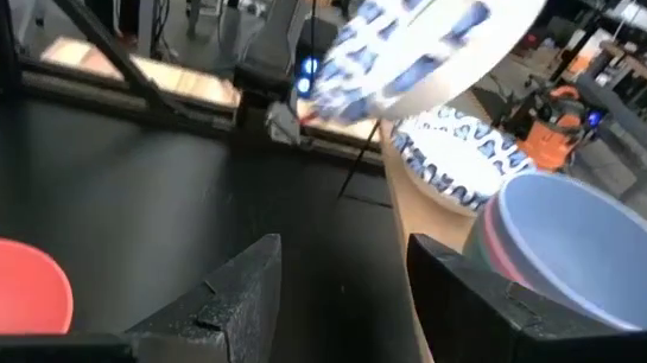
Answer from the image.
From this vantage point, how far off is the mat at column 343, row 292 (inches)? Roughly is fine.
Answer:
21 in, roughly.
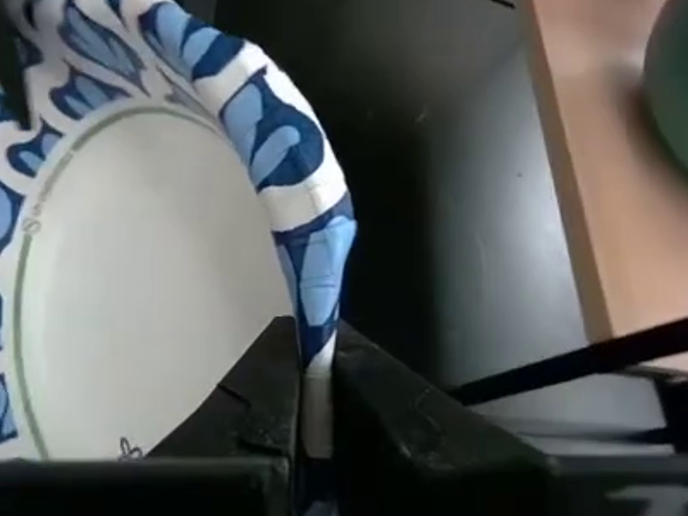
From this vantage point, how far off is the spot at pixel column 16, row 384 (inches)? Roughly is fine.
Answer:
6 in, roughly.
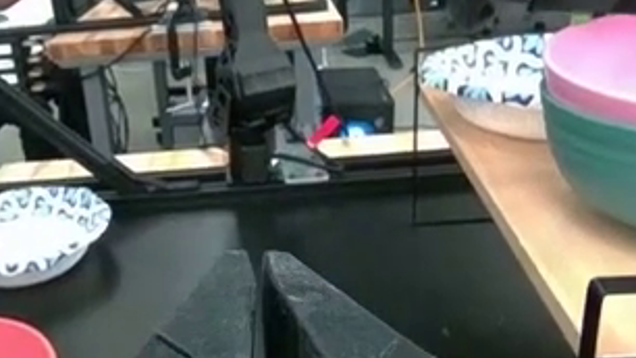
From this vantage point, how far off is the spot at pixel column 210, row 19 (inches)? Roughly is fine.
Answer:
60 in, roughly.
